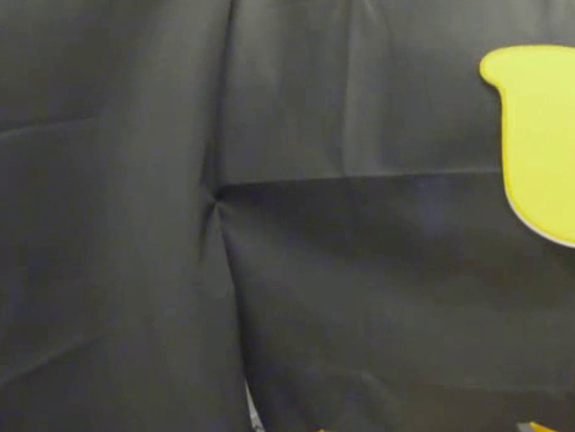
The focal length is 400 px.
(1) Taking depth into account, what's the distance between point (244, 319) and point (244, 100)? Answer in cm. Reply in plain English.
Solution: The straight-line distance between point (244, 319) and point (244, 100) is 53.3 centimetres.
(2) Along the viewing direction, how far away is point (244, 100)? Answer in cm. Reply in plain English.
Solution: The distance from the camera to point (244, 100) comes out to 81.0 centimetres.
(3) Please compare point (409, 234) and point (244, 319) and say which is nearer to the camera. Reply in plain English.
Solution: Of point (409, 234) and point (244, 319), the one in front from the camera's view is point (409, 234).
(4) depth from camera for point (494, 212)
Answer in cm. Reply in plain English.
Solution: The distance from the camera to point (494, 212) is 53.1 centimetres.
